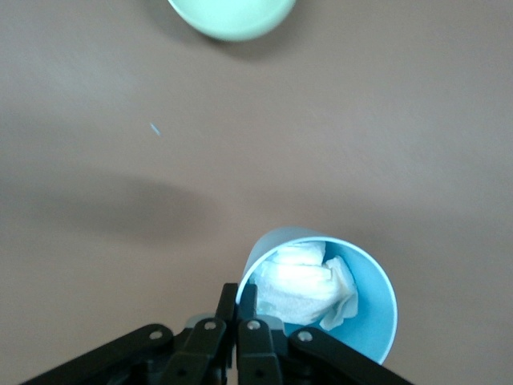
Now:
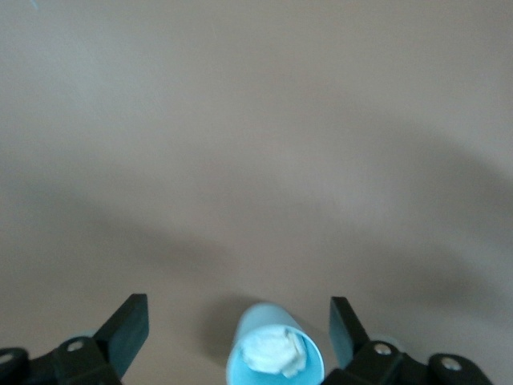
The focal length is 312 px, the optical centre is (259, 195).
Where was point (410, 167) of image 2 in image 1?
[483, 180]
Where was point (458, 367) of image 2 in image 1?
on the gripper
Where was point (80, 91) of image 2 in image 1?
[213, 191]
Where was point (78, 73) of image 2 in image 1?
[207, 176]
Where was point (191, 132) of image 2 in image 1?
[310, 200]
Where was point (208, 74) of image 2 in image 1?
[314, 149]
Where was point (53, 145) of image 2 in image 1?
[203, 240]
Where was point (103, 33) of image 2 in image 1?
[218, 136]
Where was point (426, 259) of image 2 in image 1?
[500, 245]
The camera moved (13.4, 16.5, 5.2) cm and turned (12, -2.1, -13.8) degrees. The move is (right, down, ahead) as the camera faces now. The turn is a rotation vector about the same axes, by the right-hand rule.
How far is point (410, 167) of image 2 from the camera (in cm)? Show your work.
Match in image 1: (483, 180)
Lens distortion: small
Corrected for the turn = (483, 180) rotated by (-12, 2.1, 13.8) degrees = (497, 305)
Parallax in y = 305 − 167 = 138 px
Pixels from centre = 305 − 195 = 110 px
Depth = (focal length × move down − pixels from centre × move ahead) ÷ parallax = (312 × 16.5 − 110 × 5.2) ÷ 138 = (5148 − 572) ÷ 138 = 4576 ÷ 138 = 33.2 cm
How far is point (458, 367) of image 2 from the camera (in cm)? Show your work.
Match in image 1: it moves with the camera, so can't triangulate
Estimated depth ≈ 9.3 cm
